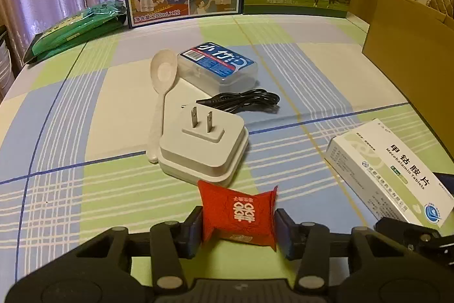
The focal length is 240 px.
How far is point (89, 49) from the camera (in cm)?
33.3
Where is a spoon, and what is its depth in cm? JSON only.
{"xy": [164, 63], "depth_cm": 27.1}
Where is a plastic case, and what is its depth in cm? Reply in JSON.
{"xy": [214, 69], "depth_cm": 23.7}
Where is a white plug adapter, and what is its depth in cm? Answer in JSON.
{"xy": [203, 145], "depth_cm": 17.8}
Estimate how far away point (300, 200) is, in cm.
18.4
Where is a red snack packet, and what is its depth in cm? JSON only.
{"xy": [241, 217], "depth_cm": 14.2}
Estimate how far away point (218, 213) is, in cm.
14.1
